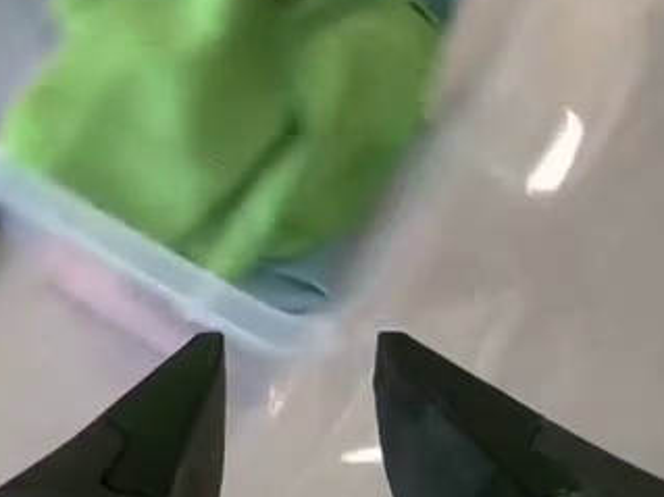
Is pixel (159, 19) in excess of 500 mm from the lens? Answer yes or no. No.
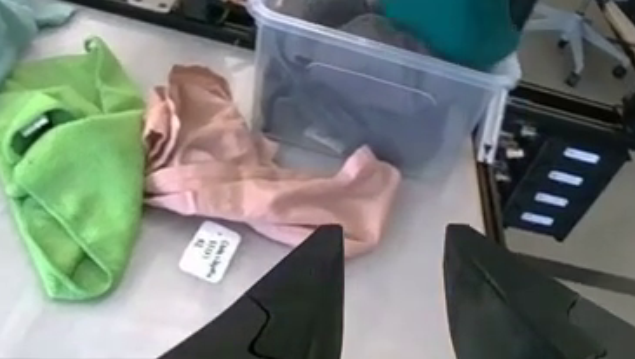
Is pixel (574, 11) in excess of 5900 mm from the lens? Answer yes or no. No.
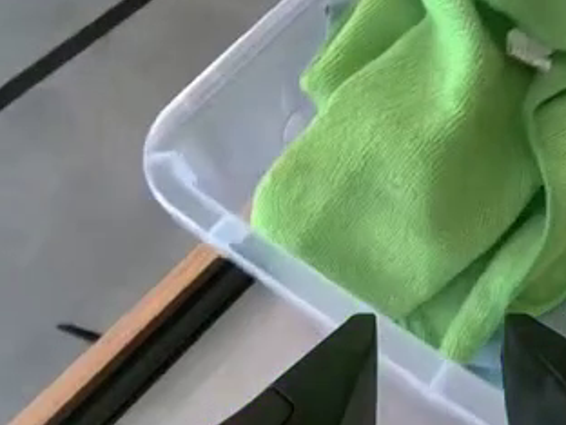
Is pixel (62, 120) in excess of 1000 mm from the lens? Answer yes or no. Yes.
